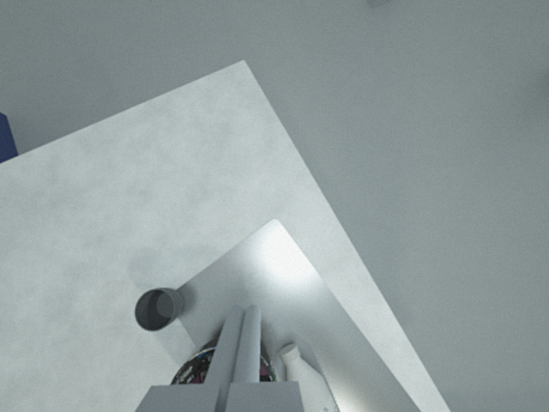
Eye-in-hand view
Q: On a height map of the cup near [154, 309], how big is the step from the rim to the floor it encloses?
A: 52 mm
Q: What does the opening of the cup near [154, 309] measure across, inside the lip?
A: 56 mm
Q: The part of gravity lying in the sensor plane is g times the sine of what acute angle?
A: 13°
